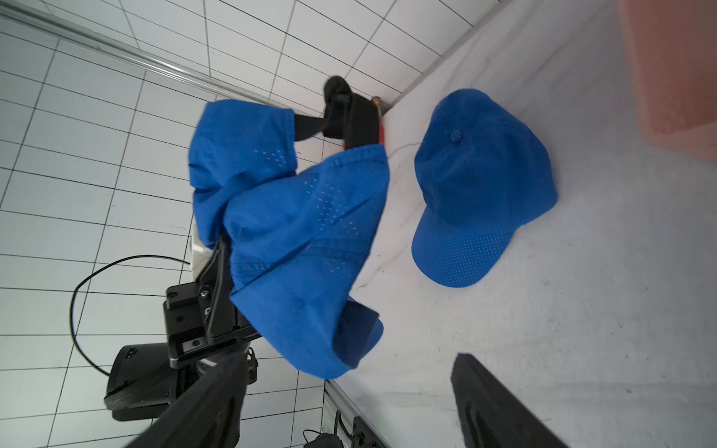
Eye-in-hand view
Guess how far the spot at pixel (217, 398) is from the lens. It's 7.5 centimeters away.
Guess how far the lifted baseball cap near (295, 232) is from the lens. It's 14.9 centimeters away.
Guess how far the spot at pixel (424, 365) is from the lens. It's 43.2 centimeters away.
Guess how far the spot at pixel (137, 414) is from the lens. It's 23.9 centimeters away.
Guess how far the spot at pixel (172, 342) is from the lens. It's 21.7 centimeters away.
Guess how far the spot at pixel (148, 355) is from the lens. It's 24.1 centimeters away.
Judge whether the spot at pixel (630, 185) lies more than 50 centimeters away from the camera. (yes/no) no
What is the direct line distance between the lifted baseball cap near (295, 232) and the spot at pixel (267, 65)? approx 63.7 centimeters
